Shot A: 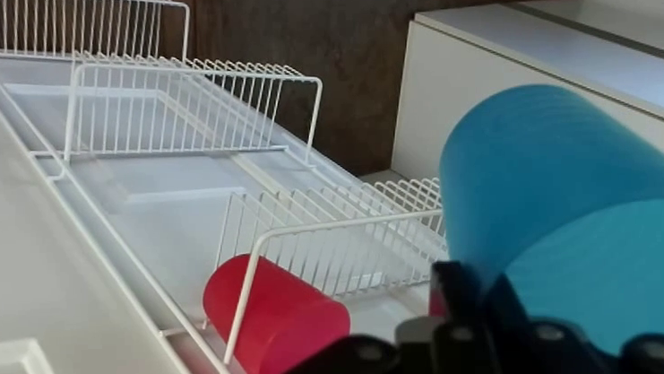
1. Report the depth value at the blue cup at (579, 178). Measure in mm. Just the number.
149
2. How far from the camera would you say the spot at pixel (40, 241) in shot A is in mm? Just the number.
548
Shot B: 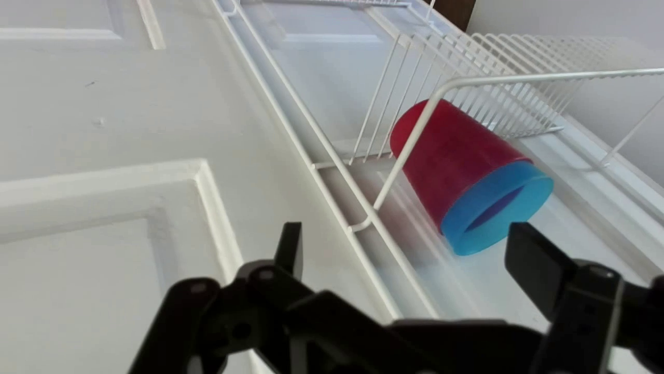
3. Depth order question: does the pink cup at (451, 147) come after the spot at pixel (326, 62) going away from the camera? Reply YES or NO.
NO
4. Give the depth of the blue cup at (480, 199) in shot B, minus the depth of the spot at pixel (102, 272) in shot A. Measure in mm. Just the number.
-299
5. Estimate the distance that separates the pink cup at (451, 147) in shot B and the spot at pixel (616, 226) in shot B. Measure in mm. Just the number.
219
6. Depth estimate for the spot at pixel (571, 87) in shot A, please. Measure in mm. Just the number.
1188
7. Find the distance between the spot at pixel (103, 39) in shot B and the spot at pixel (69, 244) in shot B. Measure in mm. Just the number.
238
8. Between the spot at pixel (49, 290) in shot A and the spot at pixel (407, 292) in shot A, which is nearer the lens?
spot at pixel (49, 290) in shot A
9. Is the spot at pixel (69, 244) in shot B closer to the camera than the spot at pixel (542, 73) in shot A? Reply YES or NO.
YES
